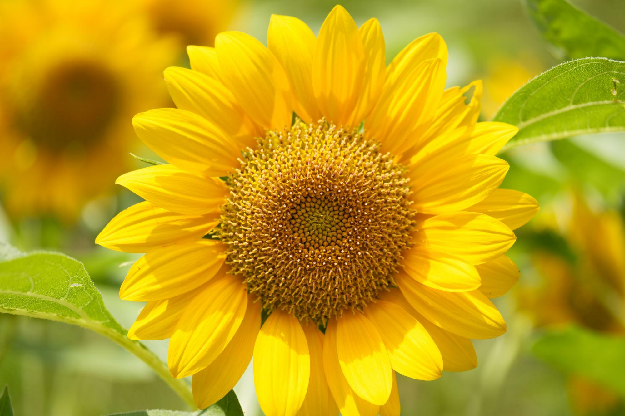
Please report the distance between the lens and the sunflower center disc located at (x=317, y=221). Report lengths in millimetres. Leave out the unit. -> 279
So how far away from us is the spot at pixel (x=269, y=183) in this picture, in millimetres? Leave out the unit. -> 276
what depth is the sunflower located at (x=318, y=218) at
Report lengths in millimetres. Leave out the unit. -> 279
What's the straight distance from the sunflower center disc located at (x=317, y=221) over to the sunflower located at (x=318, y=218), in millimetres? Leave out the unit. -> 1
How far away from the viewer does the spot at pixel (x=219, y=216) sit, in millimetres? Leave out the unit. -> 275
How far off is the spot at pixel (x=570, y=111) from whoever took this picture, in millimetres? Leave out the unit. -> 274
